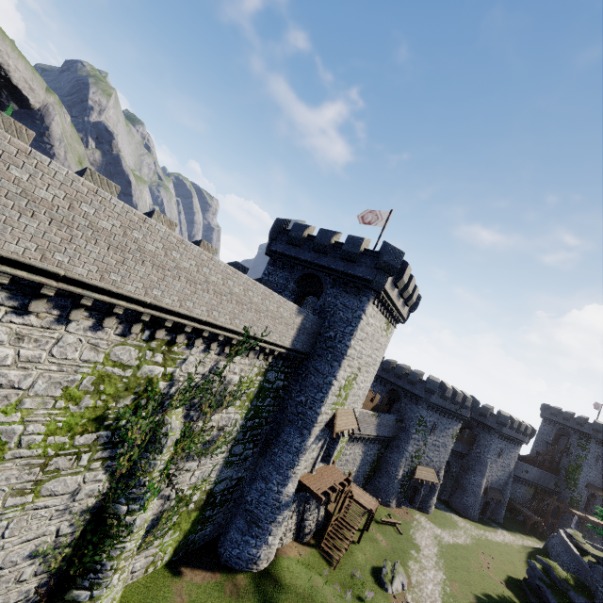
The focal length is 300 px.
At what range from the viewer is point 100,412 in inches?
431

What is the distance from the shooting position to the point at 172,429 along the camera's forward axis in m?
13.4

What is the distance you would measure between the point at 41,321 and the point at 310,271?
1735 cm

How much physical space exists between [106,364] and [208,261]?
5.13 m

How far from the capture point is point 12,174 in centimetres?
689

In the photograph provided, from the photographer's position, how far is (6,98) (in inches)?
2680

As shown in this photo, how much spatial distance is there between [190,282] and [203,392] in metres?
5.75

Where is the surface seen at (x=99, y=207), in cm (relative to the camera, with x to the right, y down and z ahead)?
(-567, -263, 845)

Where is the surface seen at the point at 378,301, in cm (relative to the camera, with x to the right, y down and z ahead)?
(571, -4, 2242)

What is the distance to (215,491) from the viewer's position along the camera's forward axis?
731 inches

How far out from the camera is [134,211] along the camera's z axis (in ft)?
30.2

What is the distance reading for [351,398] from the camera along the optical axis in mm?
24938

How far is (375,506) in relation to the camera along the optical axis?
28922 millimetres

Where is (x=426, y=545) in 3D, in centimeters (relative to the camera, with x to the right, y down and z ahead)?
(1373, 2689, 3316)

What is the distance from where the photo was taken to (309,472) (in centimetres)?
2231

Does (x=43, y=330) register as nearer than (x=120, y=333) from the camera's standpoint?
Yes

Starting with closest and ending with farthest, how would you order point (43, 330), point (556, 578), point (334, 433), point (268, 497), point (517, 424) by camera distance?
point (43, 330) < point (268, 497) < point (334, 433) < point (556, 578) < point (517, 424)

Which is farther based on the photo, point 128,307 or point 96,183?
point 96,183

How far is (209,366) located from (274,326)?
4205 mm

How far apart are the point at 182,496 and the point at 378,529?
83.1 ft

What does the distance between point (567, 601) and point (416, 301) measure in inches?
1321

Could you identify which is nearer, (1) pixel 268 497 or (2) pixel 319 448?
(1) pixel 268 497

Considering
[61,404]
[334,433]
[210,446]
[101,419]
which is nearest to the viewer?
[61,404]
